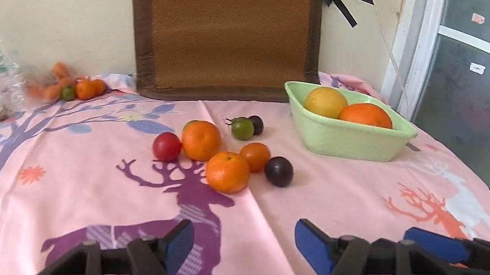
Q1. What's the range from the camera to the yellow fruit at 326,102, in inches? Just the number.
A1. 14.0

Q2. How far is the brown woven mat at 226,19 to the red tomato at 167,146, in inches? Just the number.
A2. 13.5

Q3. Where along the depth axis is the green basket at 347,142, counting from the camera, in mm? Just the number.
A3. 312

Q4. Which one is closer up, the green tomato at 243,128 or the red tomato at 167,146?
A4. red tomato

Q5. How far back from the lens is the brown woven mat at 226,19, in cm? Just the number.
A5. 47.5

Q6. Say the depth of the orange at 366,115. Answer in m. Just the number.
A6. 0.315

